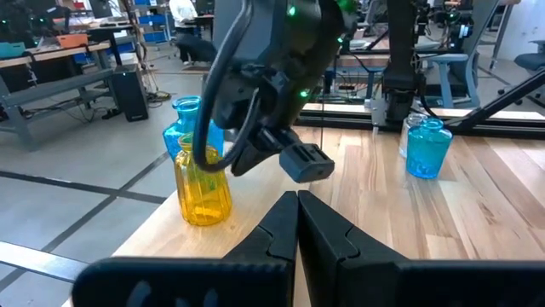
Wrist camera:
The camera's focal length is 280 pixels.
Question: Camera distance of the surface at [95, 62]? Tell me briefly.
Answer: The camera is 3.25 metres from the surface at [95, 62].

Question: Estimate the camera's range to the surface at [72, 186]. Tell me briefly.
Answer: Around 2.08 metres.

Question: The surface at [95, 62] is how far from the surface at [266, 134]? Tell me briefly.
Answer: My estimate is 3.79 metres.

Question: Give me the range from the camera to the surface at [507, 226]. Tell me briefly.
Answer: It's 0.38 metres away.

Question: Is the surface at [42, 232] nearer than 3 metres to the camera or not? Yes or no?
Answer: Yes.

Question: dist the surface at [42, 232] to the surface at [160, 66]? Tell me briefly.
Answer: Around 4.19 metres.

